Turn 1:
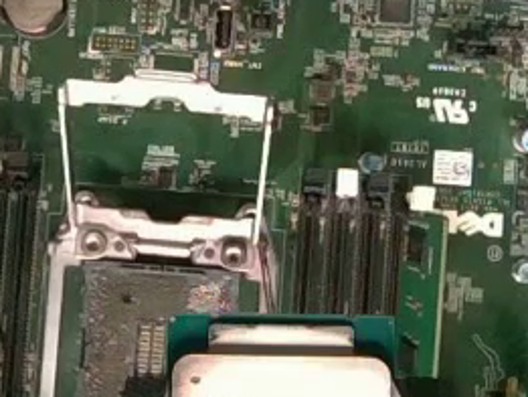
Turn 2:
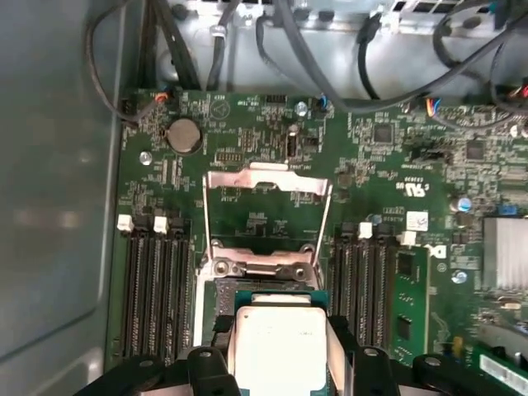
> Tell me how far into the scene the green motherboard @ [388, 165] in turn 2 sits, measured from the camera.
7.9 inches
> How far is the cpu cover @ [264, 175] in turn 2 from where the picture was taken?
7.3 inches
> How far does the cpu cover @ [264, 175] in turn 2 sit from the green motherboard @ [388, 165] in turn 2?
3.1 inches
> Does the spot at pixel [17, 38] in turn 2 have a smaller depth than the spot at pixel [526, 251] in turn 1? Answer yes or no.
yes
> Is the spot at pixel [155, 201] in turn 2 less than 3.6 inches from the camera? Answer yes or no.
no
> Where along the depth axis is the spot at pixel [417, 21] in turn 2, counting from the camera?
8.7 inches
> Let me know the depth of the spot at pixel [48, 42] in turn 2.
5.3 inches
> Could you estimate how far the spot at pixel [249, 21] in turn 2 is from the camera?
8.6 inches
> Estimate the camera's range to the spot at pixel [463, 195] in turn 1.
10.8 inches
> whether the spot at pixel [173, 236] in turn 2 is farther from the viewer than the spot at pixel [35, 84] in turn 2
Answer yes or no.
yes
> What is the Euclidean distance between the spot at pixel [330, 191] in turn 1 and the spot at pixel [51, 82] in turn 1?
4.0 inches
